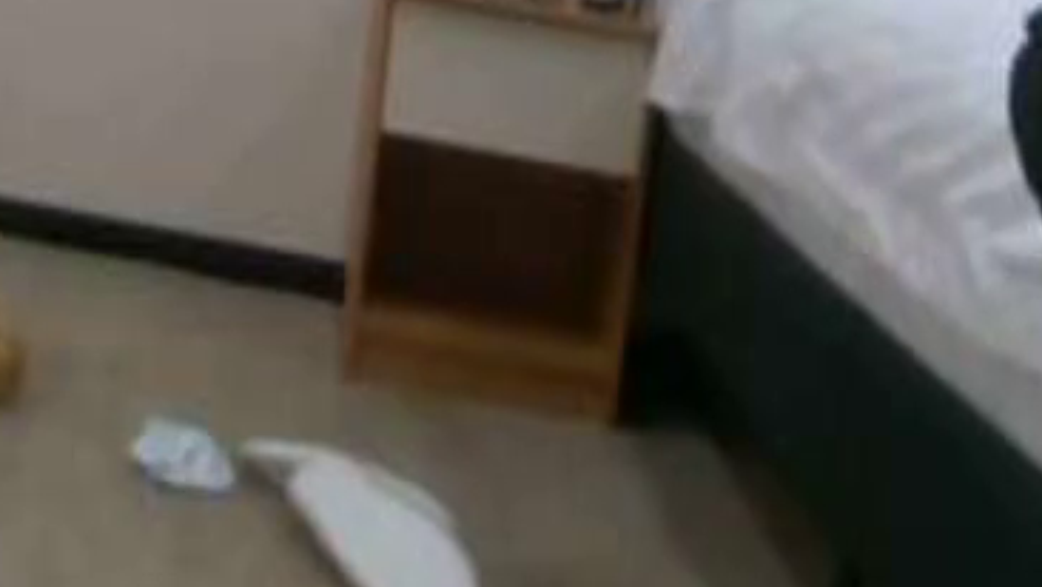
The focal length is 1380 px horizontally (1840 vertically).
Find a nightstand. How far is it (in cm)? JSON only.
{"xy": [502, 183], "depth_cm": 200.3}
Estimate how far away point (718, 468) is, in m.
1.911
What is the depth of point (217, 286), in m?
2.220
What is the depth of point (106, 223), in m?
2.239
